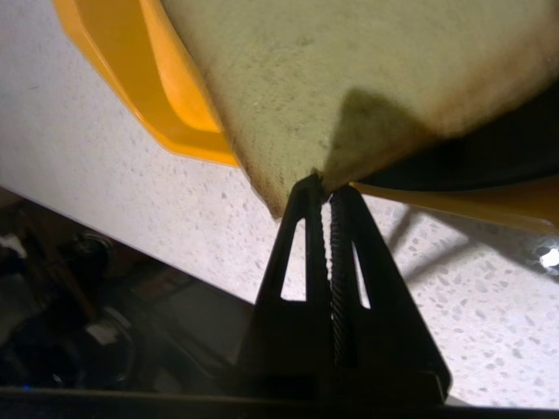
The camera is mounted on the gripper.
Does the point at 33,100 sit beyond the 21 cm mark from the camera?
yes
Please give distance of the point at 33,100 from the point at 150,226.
approx. 17.5 cm
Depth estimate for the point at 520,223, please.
approx. 10.7 cm
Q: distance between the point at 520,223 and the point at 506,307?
approx. 4.7 cm
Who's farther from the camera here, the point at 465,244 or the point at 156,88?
the point at 156,88
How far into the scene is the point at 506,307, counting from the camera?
approx. 13.7 cm
